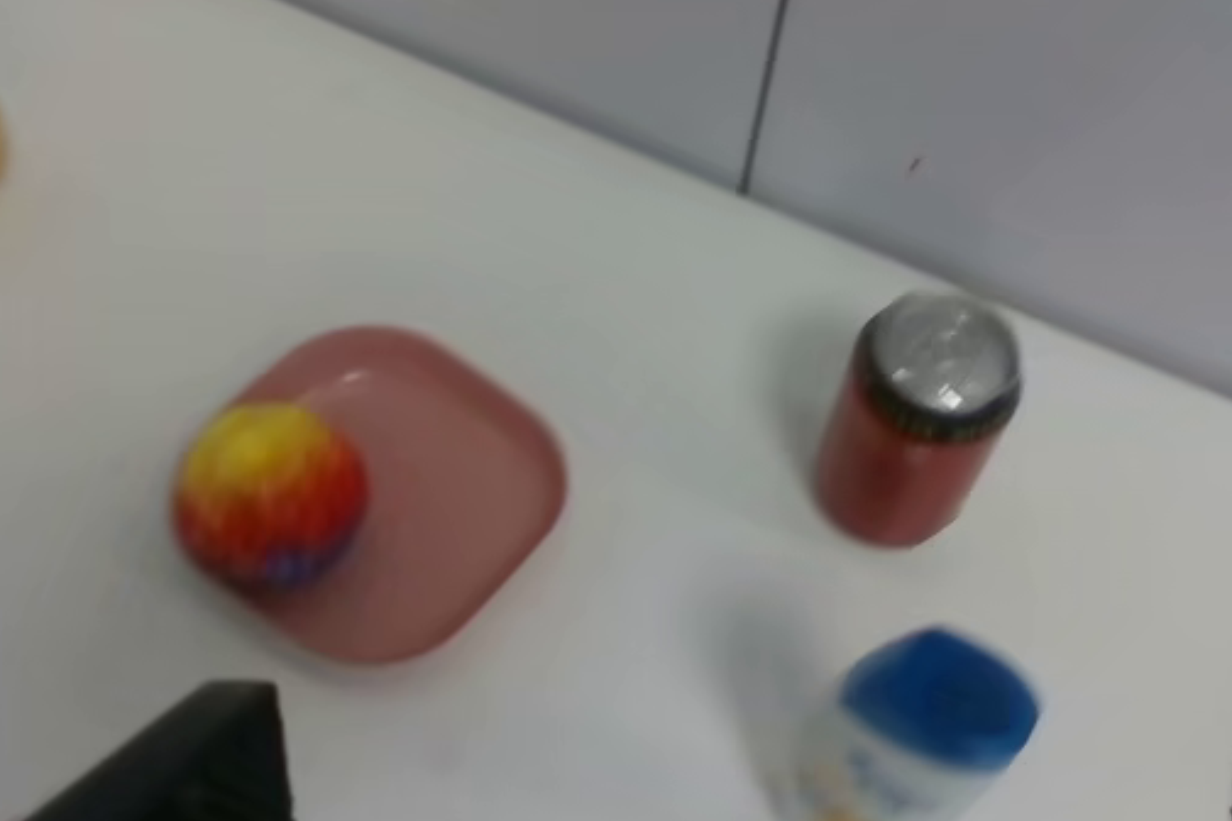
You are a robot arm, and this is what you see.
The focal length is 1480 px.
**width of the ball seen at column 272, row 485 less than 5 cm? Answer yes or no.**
No.

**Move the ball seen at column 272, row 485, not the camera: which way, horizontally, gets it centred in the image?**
Right.

